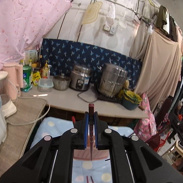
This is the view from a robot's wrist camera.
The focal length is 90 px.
How far away from the viewer does the rice cooker at (80, 81) sit? Answer in a sentence.
From the viewpoint of this photo, the rice cooker at (80, 81) is 863 millimeters away.
Say whether the steel steamer pot at (112, 81) sits closer to the lens than the point at (67, 136) does. (Y/N)
N.
Is the counter at (65, 98) more remote from the camera than the dotted blue tablecloth at (48, 133)? (Y/N)
Y.
Range to the pink perforated utensil basket at (99, 154)? Answer in a sentence.
Looking through the camera, the pink perforated utensil basket at (99, 154) is about 311 millimeters away.
What distance is there between the rice cooker at (80, 81) and the steel steamer pot at (112, 81)? Answer in a sentence.
The distance of the rice cooker at (80, 81) from the steel steamer pot at (112, 81) is about 316 millimeters.
Not the pixel distance, the real one: how far is the dotted blue tablecloth at (48, 133) from the pink perforated utensil basket at (99, 154)? Answer in a sentence.
The distance from the dotted blue tablecloth at (48, 133) to the pink perforated utensil basket at (99, 154) is 296 millimeters.
